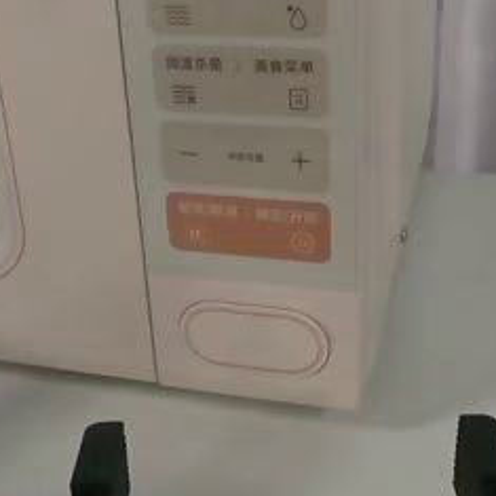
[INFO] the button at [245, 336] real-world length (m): 0.06
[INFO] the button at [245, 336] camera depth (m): 0.31
